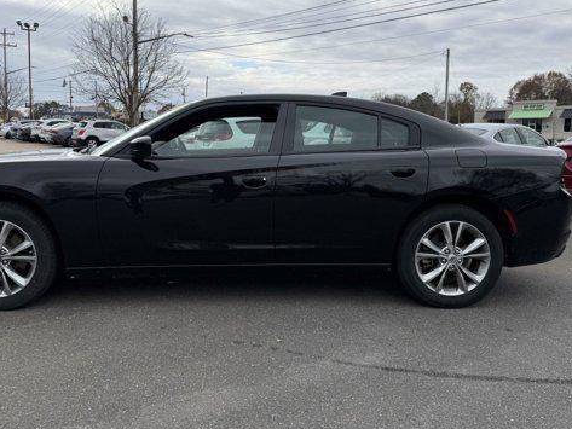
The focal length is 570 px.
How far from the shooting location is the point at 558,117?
238 feet

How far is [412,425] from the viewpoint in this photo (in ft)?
9.06

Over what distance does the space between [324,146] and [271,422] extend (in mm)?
2158

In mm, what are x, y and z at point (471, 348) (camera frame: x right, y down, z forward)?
(1145, 831, 3682)

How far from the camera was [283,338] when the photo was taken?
370 cm

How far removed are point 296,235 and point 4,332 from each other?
208 cm

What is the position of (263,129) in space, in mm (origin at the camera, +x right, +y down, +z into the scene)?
(-172, -631, 4233)

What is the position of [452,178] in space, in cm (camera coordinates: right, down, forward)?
(122, -27, 427)

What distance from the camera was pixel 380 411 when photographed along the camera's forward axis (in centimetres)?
287

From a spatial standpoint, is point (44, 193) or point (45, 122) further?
point (45, 122)

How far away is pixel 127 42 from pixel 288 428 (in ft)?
122

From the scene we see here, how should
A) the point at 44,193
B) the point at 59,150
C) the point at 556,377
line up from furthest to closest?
the point at 59,150 → the point at 44,193 → the point at 556,377

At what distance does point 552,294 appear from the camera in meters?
4.93

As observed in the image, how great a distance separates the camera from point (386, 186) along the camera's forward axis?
4.22 metres

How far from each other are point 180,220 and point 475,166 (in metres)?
2.21

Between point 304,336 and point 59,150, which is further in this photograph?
point 59,150

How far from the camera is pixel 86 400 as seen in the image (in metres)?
2.84

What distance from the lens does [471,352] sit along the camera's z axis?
362cm

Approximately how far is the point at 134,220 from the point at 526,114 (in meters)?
77.9

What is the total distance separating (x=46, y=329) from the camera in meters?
3.71

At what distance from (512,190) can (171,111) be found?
2611mm

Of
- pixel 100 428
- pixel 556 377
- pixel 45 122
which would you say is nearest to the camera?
pixel 100 428
